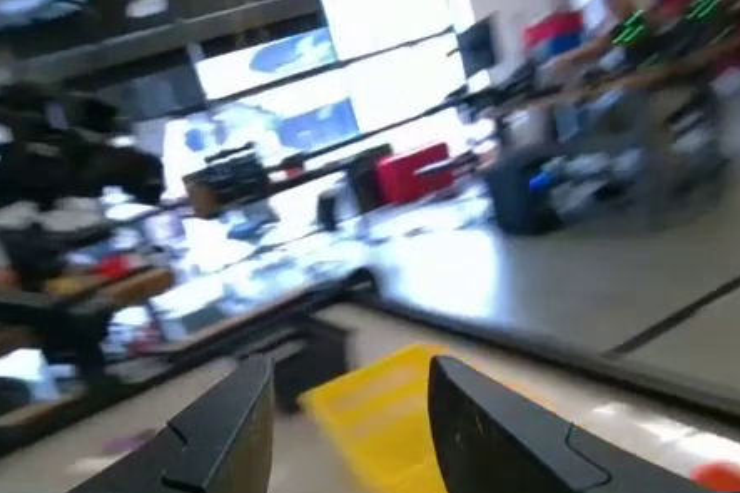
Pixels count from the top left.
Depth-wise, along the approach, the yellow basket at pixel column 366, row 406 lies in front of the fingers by 0.293 m.
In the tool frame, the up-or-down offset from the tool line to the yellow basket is 0.186 m down.
